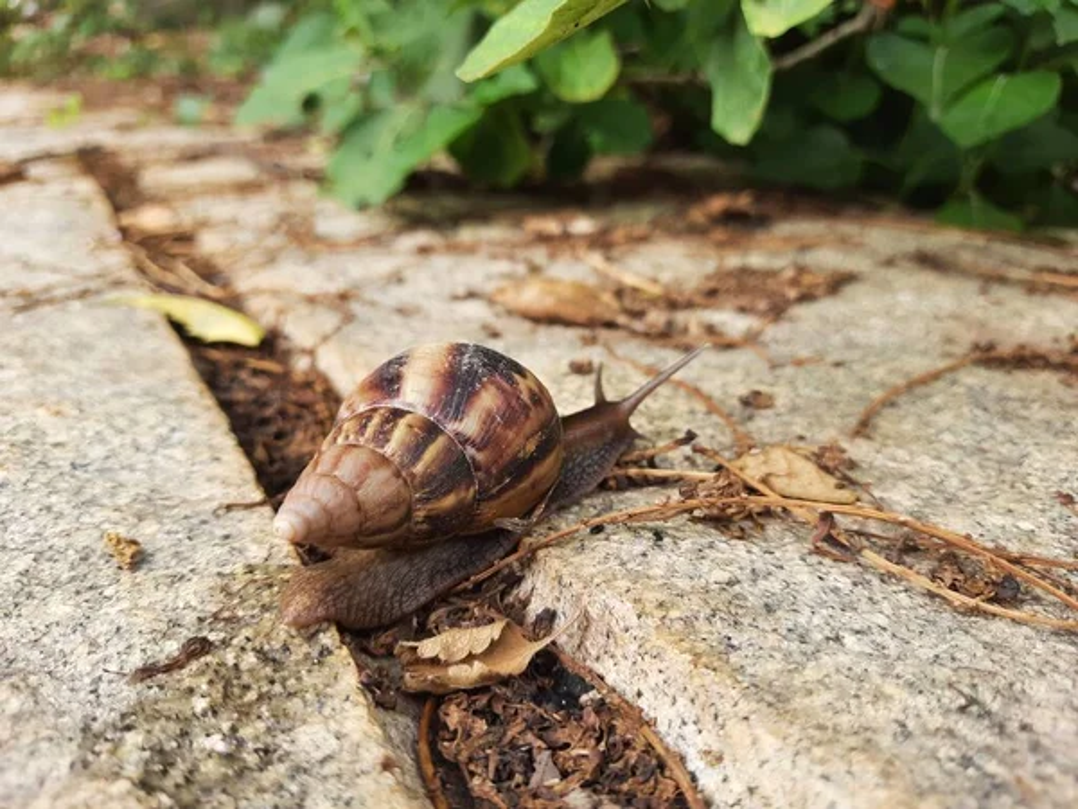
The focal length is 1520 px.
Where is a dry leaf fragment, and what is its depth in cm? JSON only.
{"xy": [469, 666], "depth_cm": 31.1}
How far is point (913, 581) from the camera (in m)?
0.320
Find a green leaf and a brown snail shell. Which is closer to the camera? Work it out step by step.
Green leaf: at (200, 317), depth ≈ 44.5 cm
Brown snail shell: at (428, 452), depth ≈ 33.0 cm
Depths: 33.0 < 44.5
Answer: brown snail shell
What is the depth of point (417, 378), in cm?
33.7
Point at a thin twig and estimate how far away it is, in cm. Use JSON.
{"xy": [701, 398], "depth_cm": 39.8}
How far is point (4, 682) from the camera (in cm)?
29.5
